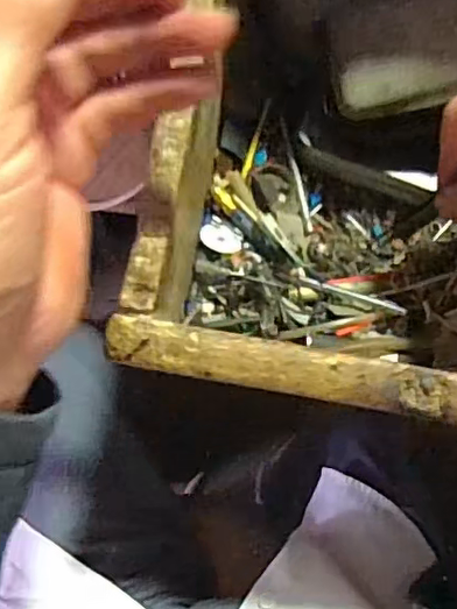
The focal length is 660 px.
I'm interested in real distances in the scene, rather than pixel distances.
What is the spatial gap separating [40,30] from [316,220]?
21.9 centimetres

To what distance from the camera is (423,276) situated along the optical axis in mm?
362

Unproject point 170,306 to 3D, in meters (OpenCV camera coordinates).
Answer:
(-0.027, 0.002, 0.314)

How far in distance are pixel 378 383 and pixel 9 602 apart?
12.67 inches

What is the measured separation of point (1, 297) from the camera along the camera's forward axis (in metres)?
0.186

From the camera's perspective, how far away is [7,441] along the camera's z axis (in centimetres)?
22.3

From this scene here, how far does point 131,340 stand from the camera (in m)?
0.265

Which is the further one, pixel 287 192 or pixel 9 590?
pixel 9 590

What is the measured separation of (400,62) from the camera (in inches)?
12.52

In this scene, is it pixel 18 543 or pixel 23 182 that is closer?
pixel 23 182

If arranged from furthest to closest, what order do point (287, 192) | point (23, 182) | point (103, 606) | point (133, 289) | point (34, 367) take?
point (103, 606), point (287, 192), point (133, 289), point (34, 367), point (23, 182)

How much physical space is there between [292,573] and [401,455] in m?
0.376

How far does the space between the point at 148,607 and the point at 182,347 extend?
9.29 inches

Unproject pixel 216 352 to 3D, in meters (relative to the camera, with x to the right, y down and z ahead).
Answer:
(-0.005, 0.020, 0.259)

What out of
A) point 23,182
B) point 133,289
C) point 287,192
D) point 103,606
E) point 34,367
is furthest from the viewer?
point 103,606

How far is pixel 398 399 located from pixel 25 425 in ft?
0.459

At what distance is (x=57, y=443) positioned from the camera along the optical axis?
0.459 m

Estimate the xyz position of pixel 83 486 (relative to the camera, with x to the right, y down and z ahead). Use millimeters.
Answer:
(-102, 129, 457)

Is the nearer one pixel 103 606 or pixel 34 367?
pixel 34 367

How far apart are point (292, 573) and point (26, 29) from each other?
0.358 metres

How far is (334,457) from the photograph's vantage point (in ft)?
2.564

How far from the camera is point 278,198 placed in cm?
36.7

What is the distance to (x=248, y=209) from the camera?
35.5 centimetres
